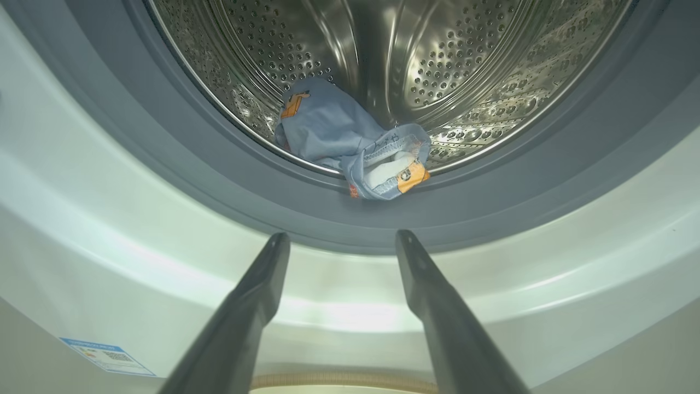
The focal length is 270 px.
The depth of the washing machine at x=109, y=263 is 7 in.
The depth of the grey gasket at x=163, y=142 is 5 in.
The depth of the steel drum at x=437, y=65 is 16 in.
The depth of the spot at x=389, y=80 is 16 in.
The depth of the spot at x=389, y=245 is 7 in.
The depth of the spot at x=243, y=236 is 7 in.
